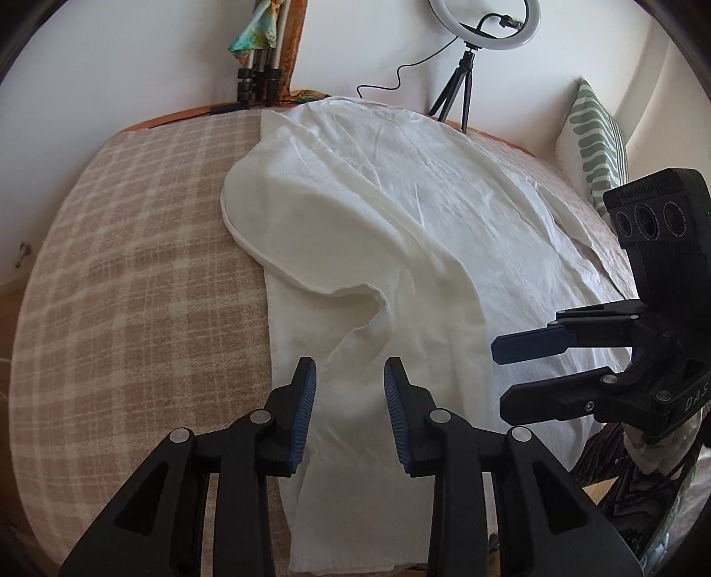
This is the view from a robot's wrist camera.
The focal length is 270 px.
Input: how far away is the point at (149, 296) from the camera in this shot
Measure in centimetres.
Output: 14.5 centimeters.
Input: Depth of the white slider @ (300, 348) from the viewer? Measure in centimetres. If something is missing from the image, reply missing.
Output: missing
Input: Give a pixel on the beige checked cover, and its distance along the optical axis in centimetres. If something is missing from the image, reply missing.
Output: (133, 266), 15.4 centimeters
